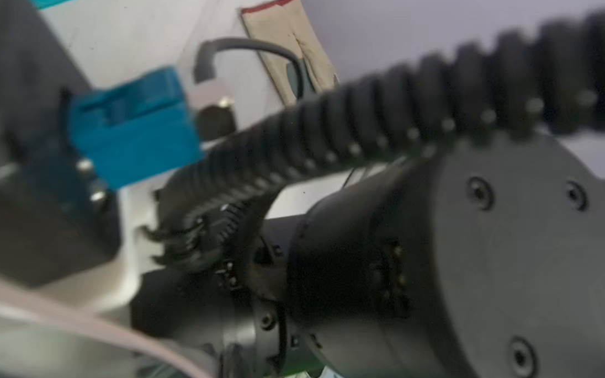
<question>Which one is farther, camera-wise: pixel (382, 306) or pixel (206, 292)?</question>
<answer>Pixel (206, 292).</answer>
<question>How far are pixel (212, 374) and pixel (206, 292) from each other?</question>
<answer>0.035 m.</answer>
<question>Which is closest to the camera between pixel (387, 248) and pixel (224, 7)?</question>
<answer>Pixel (387, 248).</answer>
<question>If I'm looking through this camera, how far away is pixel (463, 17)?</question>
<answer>0.561 m.</answer>
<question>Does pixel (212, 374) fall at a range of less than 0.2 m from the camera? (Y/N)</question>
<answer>Y.</answer>
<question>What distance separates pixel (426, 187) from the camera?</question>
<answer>0.081 m.</answer>
